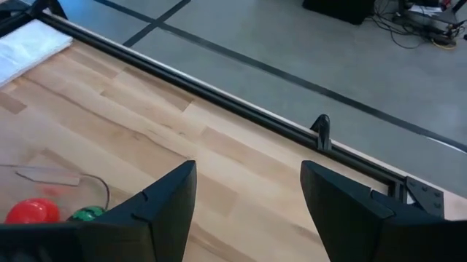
So is the small watermelon at 88,213 left of the fingers, or right of them?
Answer:
left
Gripper-frame vertical error to the small watermelon at 88,213 (cm)?
Answer:
14.3 centimetres down
find the forward offset of the small watermelon at 88,213 from the fingertips along the tool axis
In cm, please.
Answer:
13.8 centimetres
